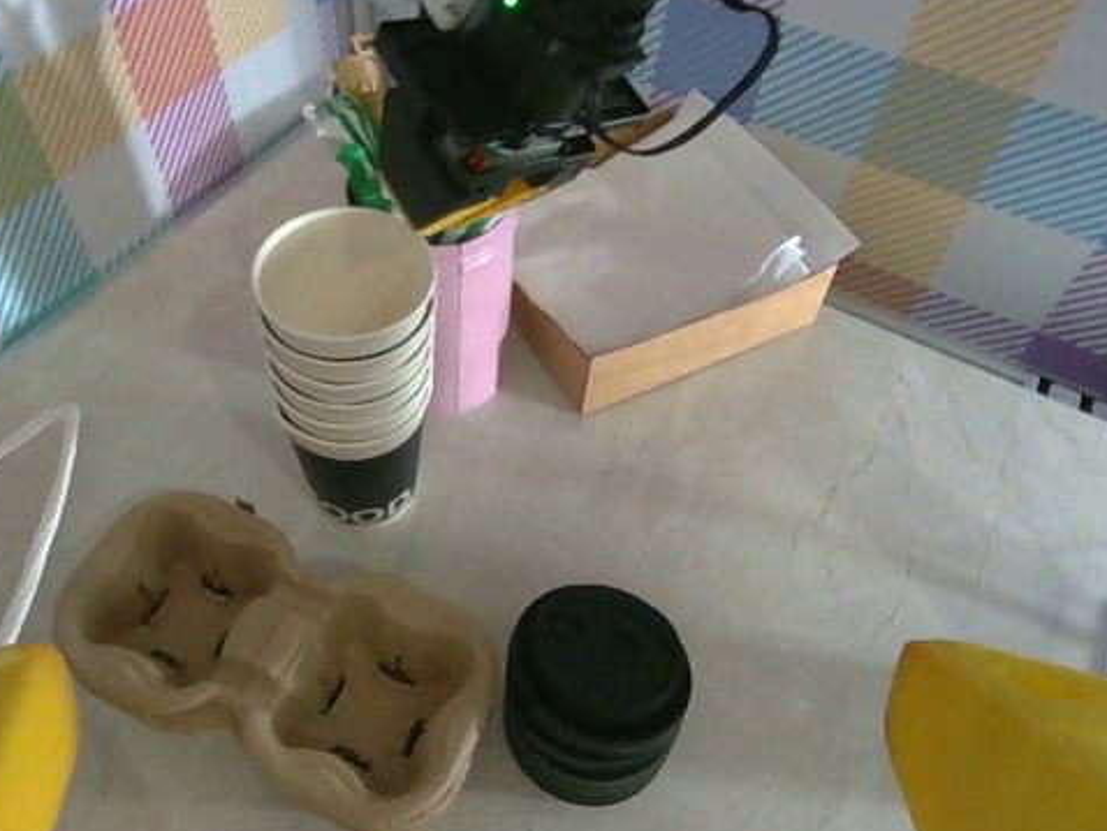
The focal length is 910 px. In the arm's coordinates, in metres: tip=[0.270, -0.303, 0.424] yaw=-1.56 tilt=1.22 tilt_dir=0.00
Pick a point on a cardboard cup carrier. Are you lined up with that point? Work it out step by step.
Cardboard cup carrier: at (274, 660)
Going straight down, the gripper lands: below the image
Gap right in the image ~ -0.088 m
Gap up in the image ~ 0.153 m
Image right, in the arm's axes = (cos(yaw), sin(yaw)) = (cos(-1.56), sin(-1.56)) = (0.011, -1.000)
Image up, in the arm's axes = (-sin(yaw), cos(yaw)) = (1.000, 0.011)
Move = gap right * image right + gap up * image up = -0.088 * (0.011, -1.000) + 0.153 * (1.000, 0.011) = (0.152, 0.090) m
New position = tip + move = (0.270, -0.303) + (0.152, 0.090) = (0.422, -0.213) m
Length of the move = sqrt(0.152**2 + 0.090**2) = 0.177 m
Lined up (within 0.02 m)? 0.177 >= 0.02, so no
